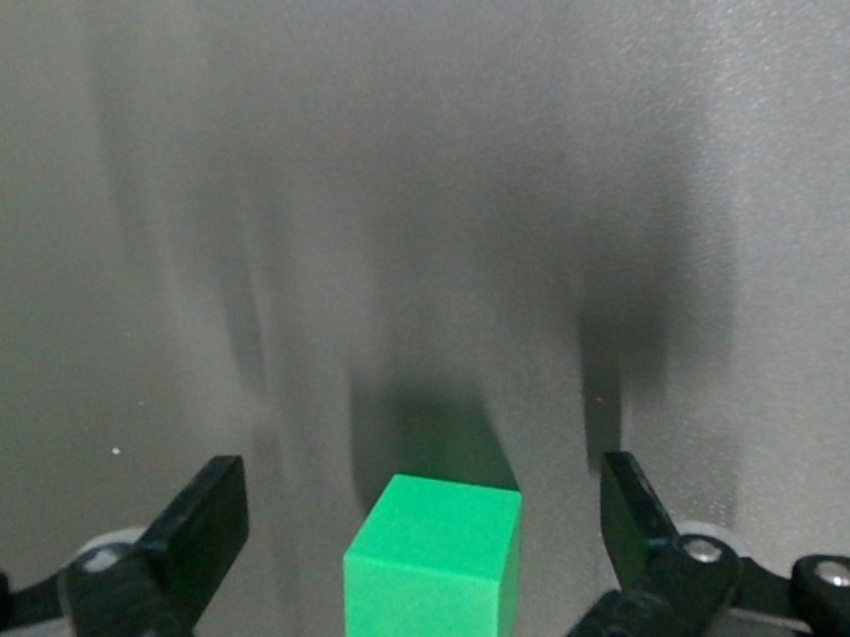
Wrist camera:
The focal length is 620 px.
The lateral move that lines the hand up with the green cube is 0.4 cm right.
